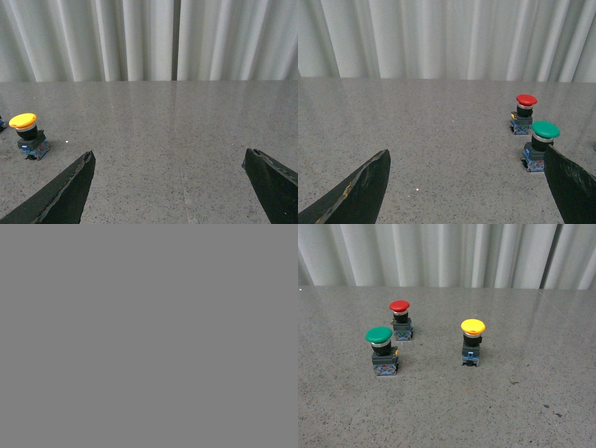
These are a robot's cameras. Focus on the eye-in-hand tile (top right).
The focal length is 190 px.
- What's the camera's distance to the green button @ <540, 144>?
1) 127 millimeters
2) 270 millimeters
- 2)
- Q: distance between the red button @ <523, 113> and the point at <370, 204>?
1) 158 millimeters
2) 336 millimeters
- 2)
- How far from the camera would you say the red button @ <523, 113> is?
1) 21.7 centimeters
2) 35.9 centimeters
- 2)
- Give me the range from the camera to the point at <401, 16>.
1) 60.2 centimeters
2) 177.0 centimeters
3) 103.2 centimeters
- 1)
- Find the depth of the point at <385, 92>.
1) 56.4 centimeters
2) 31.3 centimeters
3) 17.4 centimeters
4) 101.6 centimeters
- 1)
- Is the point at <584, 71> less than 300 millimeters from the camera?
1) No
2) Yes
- 1)
